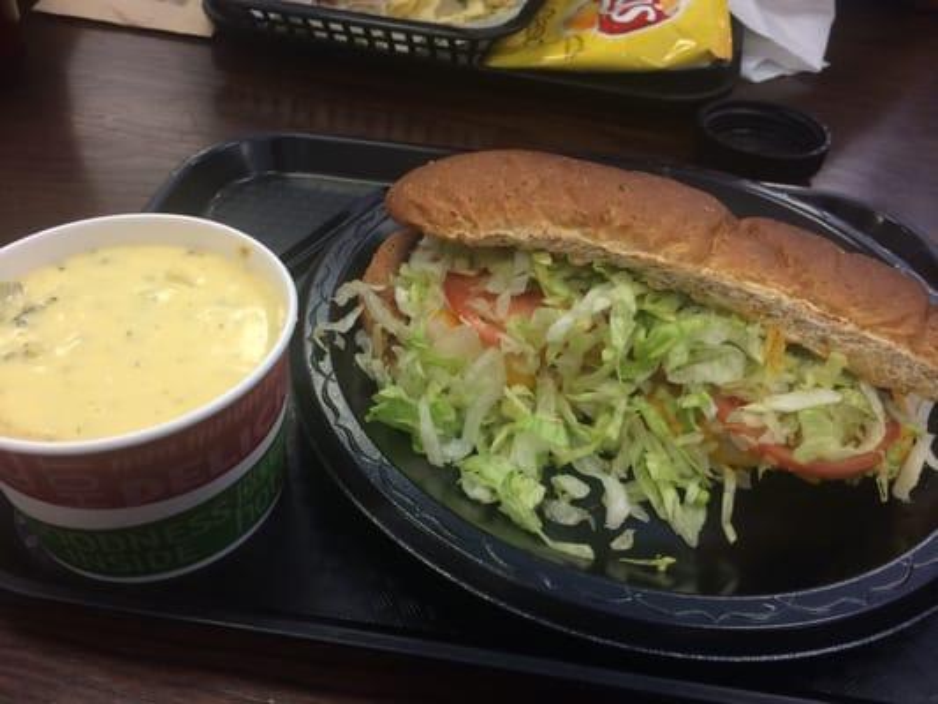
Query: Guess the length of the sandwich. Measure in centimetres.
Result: 21.1 cm
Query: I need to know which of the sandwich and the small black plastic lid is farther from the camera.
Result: the small black plastic lid
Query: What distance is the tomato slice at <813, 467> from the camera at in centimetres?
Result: 46.5 cm
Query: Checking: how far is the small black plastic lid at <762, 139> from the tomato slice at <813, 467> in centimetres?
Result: 21.7 cm
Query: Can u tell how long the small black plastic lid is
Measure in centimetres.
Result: 5.9 cm
